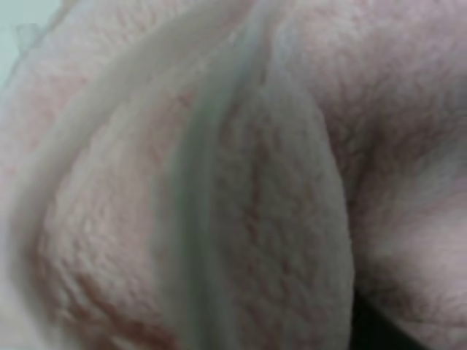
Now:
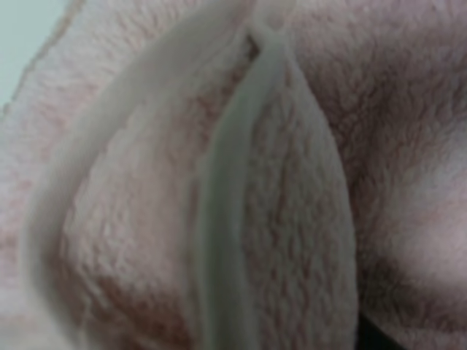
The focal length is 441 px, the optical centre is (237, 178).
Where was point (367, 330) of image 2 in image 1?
on the gripper
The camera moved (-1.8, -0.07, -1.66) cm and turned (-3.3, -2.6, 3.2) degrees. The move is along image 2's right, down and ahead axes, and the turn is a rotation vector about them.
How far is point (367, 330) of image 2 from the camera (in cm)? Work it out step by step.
In image 1: it moves with the camera, so can't triangulate
Estimated depth ~ 8.3 cm
